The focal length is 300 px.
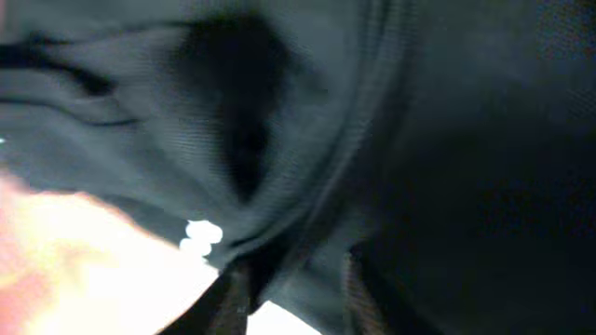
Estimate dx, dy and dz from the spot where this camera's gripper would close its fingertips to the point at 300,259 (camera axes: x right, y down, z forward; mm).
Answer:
(2, 2, 25)

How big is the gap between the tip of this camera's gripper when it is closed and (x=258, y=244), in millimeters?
29

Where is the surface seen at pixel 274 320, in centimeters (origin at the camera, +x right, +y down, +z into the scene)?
(-1.0, 7.1, 13.9)

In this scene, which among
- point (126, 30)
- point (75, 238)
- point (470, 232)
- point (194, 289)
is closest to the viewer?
point (470, 232)

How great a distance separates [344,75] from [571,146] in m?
0.064

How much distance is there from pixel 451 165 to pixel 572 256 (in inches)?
1.66

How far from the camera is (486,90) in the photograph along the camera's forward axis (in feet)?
0.270

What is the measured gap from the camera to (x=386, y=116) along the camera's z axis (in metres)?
0.092

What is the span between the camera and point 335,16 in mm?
89

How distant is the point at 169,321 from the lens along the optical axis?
0.173m

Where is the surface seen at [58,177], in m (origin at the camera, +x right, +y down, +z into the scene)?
(-0.117, 0.005, 0.147)

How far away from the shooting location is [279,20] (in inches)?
3.77

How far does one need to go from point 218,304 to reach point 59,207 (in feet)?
0.629

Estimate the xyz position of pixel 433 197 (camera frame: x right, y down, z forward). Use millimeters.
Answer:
(44, 10, 96)

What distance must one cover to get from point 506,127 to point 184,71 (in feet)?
0.327

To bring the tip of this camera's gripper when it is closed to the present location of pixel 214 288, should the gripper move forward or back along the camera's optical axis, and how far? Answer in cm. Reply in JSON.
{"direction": "back", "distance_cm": 2.4}

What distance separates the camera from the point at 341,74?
9.4 cm

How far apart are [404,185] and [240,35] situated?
7.3 cm

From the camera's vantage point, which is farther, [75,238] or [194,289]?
[75,238]

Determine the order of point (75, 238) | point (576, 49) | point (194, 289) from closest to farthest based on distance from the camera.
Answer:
1. point (576, 49)
2. point (194, 289)
3. point (75, 238)

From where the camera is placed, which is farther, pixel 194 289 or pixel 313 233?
pixel 194 289

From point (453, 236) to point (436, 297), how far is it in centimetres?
2.4

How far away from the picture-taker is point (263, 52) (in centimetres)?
10.1

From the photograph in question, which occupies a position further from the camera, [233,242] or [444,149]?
[233,242]

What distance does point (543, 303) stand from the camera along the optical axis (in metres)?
0.092

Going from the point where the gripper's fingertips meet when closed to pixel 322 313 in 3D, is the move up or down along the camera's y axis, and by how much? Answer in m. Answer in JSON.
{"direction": "down", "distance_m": 0.027}

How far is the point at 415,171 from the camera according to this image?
0.095m
